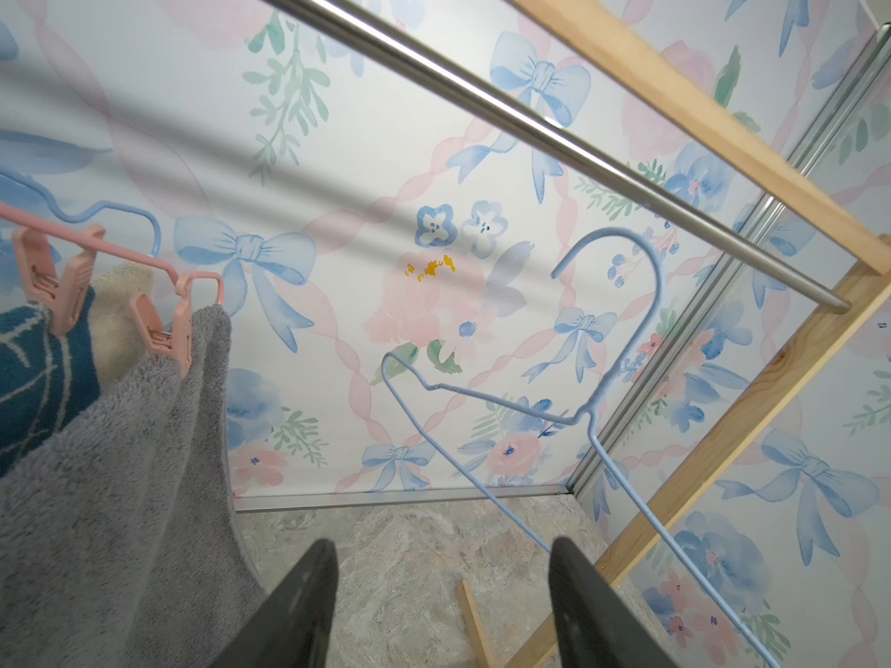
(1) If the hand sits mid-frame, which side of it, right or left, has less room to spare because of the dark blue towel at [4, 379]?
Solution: left
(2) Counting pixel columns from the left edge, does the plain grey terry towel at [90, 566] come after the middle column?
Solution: no
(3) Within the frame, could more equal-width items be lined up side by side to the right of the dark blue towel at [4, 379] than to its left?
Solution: yes
